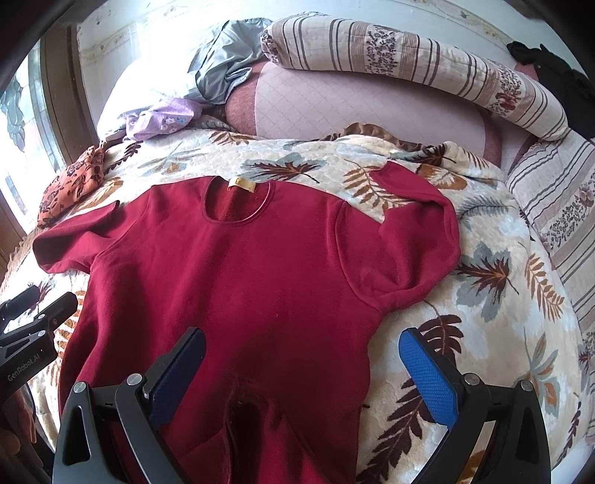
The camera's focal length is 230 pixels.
**Question:** closer to camera: the spot at (x=424, y=443) or the spot at (x=266, y=182)?
A: the spot at (x=266, y=182) B: the spot at (x=424, y=443)
**Answer:** B

**Question:** How far does the spot at (x=388, y=293) lie from the point of view of this shot?
A: 20.8 cm B: 30.9 cm
**Answer:** A

**Question:** What is the depth value of the spot at (x=205, y=155)?
A: 12.3 cm B: 42.4 cm C: 28.1 cm D: 18.6 cm
**Answer:** B

**Question:** please estimate depth for the spot at (x=223, y=233)
A: 39.2 cm B: 26.7 cm C: 12.3 cm D: 18.2 cm
**Answer:** B

**Question:** Depth to the spot at (x=435, y=343), please.
A: 19.6 cm B: 10.4 cm
**Answer:** A

**Question:** How far away does the spot at (x=208, y=223) sit from the point where this was shot?
A: 19.3 cm B: 40.6 cm C: 28.0 cm
**Answer:** C

